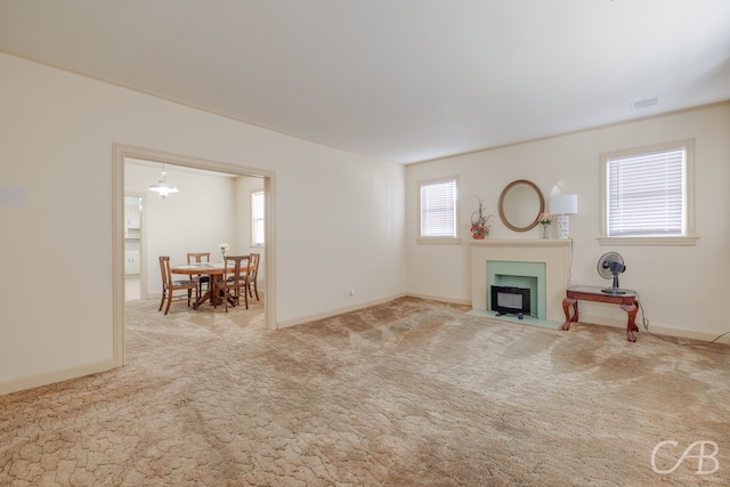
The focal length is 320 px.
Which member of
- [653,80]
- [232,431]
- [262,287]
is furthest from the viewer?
[262,287]

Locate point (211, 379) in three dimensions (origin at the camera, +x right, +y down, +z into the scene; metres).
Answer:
(-1.34, 1.19, 2.83)

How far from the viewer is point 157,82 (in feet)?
10.0

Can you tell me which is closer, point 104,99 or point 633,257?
point 104,99

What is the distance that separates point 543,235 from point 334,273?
3.25 metres

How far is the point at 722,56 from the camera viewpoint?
273 cm

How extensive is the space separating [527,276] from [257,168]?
428cm

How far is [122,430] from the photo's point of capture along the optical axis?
2.07m

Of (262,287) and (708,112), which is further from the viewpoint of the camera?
(262,287)

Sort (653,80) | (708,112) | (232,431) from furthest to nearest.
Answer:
1. (708,112)
2. (653,80)
3. (232,431)

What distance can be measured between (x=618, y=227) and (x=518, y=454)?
12.5ft

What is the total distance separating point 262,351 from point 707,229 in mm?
5265

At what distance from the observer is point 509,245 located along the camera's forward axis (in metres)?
5.08

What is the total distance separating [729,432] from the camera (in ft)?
6.60

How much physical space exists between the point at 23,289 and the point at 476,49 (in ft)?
13.6

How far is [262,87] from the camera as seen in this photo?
3.19 m

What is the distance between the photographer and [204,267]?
224 inches

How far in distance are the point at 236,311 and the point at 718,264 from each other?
6520 mm

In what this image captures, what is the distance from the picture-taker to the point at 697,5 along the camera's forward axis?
2.10 metres

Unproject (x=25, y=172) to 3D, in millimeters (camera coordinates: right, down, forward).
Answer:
(-2779, -579, 2648)

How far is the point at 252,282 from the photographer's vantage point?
6402 mm

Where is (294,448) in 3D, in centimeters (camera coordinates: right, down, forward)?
(-41, 120, 189)

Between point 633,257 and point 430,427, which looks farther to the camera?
point 633,257
